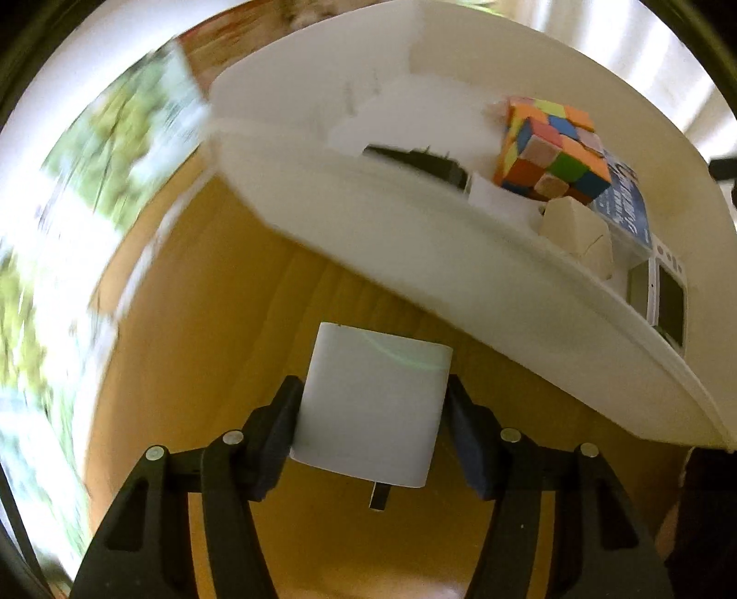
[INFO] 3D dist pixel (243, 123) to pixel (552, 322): 0.15 m
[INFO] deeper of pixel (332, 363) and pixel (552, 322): Pixel (332, 363)
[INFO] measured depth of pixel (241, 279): 0.14 m
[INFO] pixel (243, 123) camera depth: 0.11 m
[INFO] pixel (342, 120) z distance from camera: 0.17 m
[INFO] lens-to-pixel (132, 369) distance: 0.13 m
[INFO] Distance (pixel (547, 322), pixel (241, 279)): 0.14 m
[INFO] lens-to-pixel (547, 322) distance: 0.07 m
